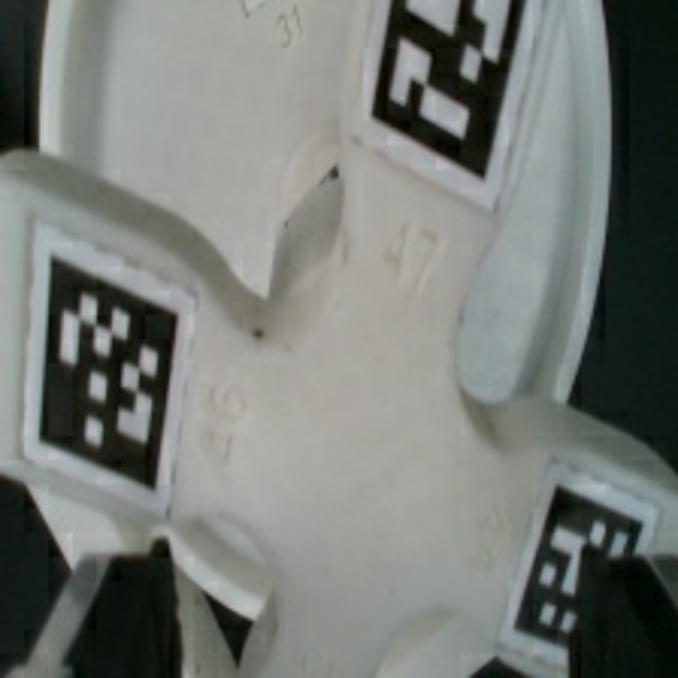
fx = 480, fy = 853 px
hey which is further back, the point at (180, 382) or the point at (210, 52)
The point at (210, 52), by depth.
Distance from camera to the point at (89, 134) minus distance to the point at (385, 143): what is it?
Something like 3.7 inches.
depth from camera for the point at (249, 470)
Close to 3.4 inches.
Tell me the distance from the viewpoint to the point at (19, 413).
Roughly 3.2 inches.
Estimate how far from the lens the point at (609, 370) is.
Somewhere near 8.4 inches.
